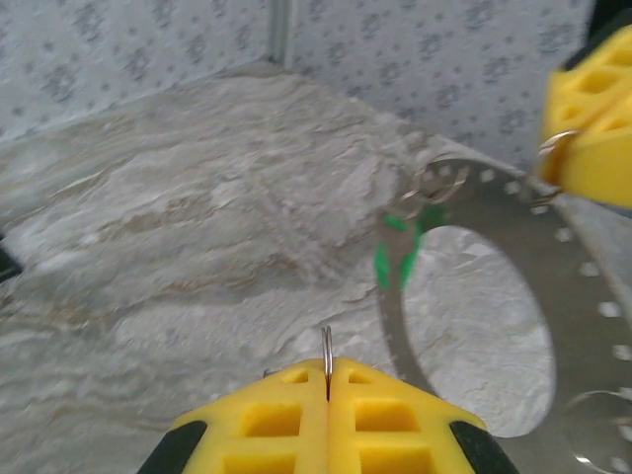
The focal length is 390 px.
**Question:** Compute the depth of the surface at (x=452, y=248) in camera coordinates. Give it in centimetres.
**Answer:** ~43.2 centimetres

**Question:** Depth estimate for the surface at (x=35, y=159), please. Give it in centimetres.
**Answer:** ~43.3 centimetres

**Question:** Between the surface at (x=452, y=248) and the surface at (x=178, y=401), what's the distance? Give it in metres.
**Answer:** ~0.313 metres

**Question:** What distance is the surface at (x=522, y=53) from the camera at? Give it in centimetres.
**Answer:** ~57.8 centimetres

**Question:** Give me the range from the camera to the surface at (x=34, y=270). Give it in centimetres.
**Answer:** ~32.8 centimetres

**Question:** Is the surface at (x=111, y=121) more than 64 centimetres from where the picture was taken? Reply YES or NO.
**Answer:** NO

